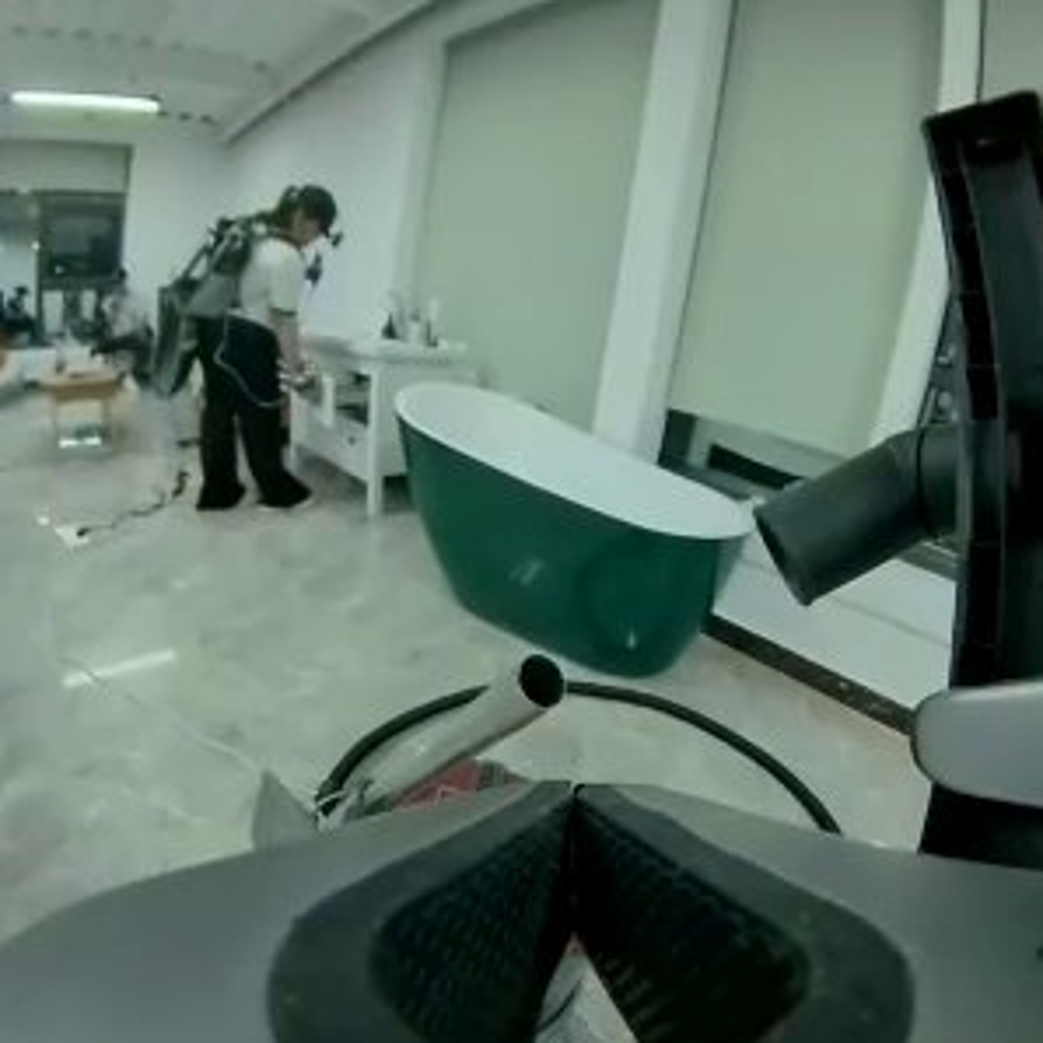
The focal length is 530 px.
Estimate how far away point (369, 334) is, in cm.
288.1
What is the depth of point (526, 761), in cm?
118.5
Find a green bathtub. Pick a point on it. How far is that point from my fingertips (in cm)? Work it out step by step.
Where the fingertips would meet: at (604, 766), depth ≈ 11.0 cm
Green bathtub: at (565, 540), depth ≈ 143.0 cm
Ahead = object depth − fingertip depth = 143.0 − 11.0 = 132.0 cm
Right of the fingertips ≈ -1.5 cm
Down from the fingertips ≈ -0.5 cm
Total distance = √(ahead² + right² + down²) = √(132.0² + (-1.5)² + (-0.5)²) = 132.0 cm
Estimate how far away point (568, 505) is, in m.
1.382
